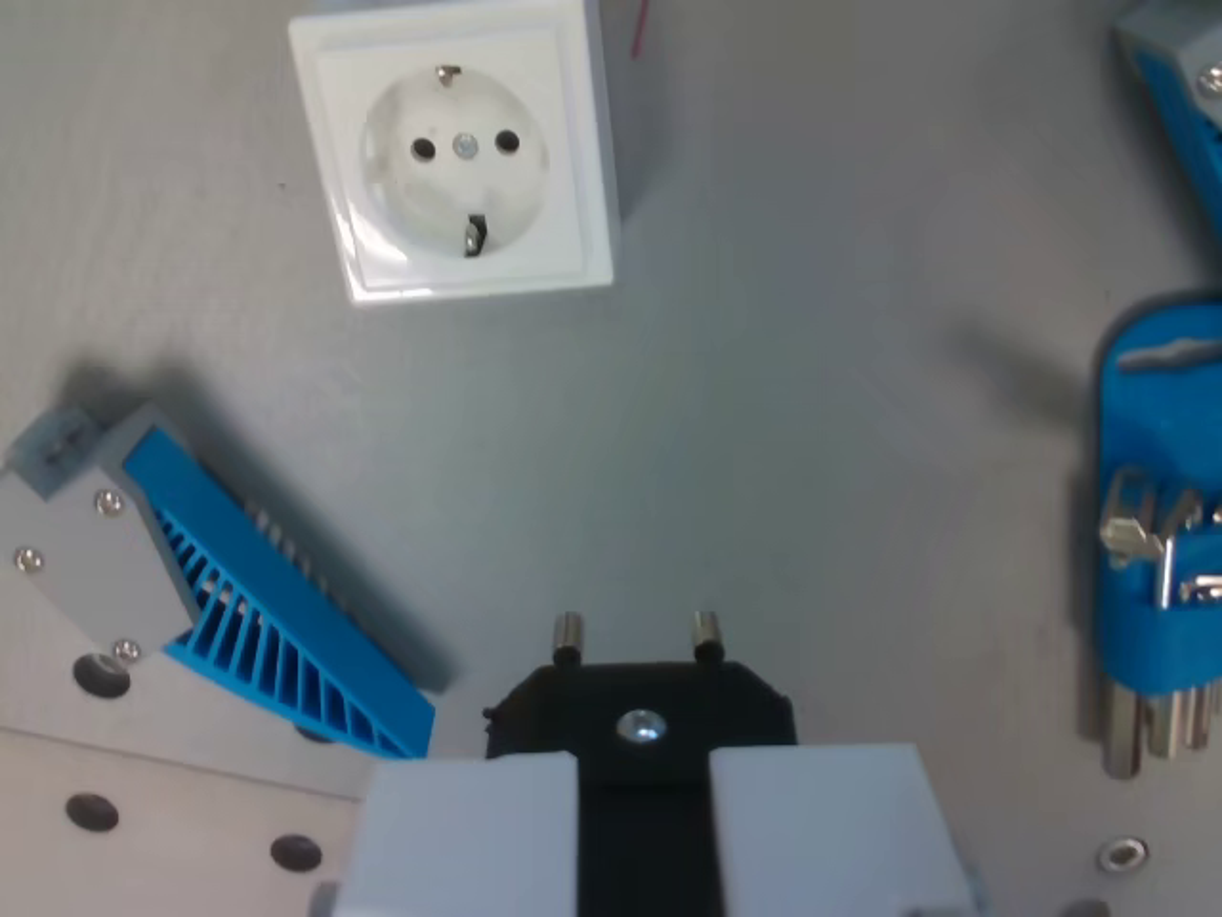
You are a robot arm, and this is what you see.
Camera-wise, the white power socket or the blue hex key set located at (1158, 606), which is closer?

the white power socket

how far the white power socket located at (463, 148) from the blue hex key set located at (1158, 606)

around 22.6 centimeters

